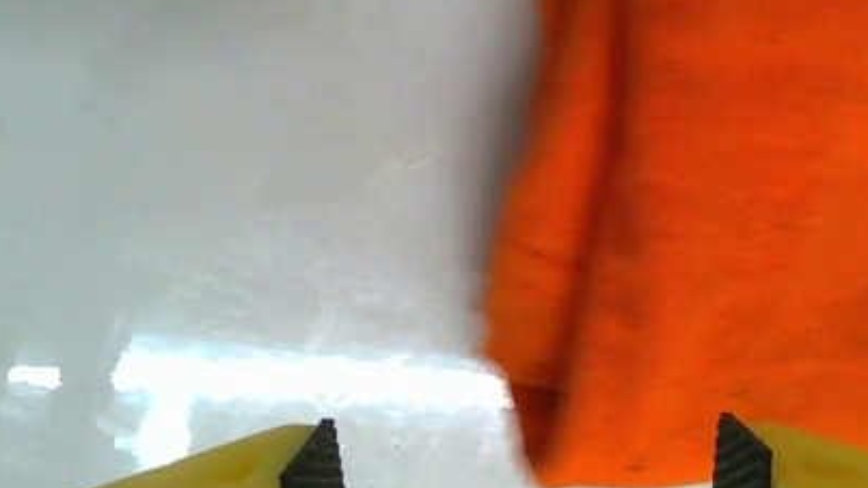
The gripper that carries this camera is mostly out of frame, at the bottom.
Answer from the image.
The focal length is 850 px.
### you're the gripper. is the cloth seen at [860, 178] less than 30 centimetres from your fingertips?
yes

